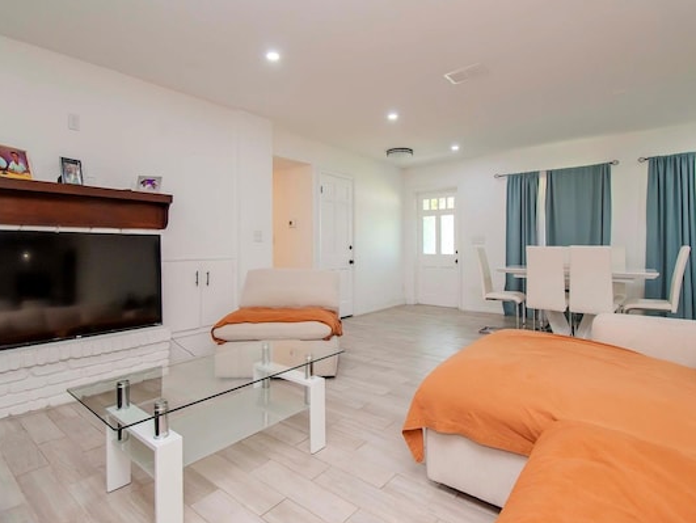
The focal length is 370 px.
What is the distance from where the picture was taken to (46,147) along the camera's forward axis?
9.44 ft

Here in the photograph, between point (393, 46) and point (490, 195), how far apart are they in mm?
4017

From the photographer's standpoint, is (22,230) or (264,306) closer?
(22,230)

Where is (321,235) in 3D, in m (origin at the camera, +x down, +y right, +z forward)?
(-0.40, -0.38, 5.40)

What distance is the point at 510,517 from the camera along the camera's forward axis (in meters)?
0.91

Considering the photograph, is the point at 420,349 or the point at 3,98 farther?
the point at 420,349

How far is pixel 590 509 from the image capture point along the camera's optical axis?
34.3 inches

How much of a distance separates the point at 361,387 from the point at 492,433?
160 cm

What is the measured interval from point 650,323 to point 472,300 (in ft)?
14.3

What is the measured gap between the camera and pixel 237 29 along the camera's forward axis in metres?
2.50

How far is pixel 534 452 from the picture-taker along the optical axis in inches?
46.9

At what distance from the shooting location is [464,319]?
5634 mm

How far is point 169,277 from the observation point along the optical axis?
3633mm

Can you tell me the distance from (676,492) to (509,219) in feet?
17.6

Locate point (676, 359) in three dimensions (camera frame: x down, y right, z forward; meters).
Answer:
(0.50, 1.68, 1.88)

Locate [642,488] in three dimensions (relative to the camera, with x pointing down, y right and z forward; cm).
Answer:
(56, 73, 93)

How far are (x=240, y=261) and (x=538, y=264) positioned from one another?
3.31 meters

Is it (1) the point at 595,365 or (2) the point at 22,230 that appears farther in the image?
(2) the point at 22,230

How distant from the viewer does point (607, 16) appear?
2339mm

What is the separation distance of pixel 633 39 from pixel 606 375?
2.58 meters

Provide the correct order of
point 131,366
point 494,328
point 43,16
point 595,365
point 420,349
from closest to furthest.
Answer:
point 595,365, point 43,16, point 131,366, point 420,349, point 494,328

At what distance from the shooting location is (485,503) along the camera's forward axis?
5.37 feet

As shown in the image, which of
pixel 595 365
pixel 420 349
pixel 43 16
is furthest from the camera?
pixel 420 349
